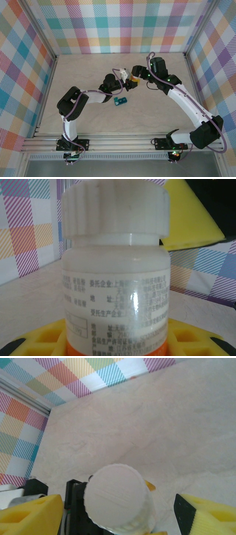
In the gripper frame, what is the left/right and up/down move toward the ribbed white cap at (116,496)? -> Jog 0.1 inches to the left and 0.3 inches up.
